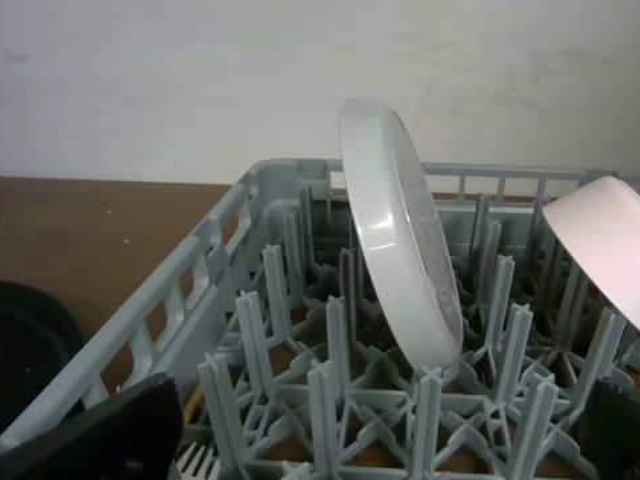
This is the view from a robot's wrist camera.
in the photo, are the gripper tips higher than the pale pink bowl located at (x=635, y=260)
No.
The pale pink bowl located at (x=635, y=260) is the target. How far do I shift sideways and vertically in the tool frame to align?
Right by 14.1 cm; down by 4.1 cm.
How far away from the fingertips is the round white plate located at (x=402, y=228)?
11.9 cm.
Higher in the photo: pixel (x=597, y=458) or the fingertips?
The fingertips.
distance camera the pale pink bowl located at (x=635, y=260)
24.3 cm.
